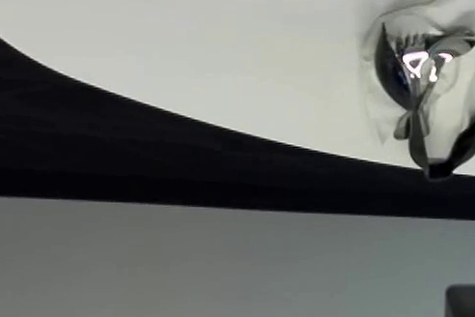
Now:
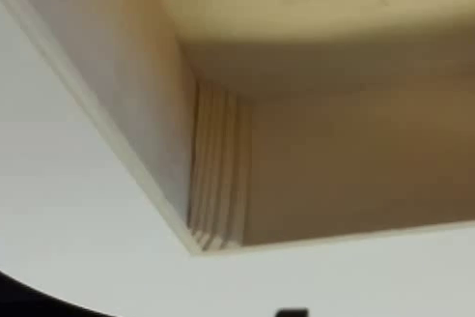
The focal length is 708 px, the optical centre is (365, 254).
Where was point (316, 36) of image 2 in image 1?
out of view
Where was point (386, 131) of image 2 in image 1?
out of view
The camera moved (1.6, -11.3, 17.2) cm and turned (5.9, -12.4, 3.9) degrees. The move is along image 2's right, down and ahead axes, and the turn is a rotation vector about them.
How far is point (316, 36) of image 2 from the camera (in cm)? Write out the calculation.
Match in image 1: out of view, so can't triangulate
Depth by eye ≈ 21.8 cm
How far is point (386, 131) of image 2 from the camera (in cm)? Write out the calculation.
Match in image 1: out of view, so can't triangulate
Depth by eye ≈ 23.1 cm
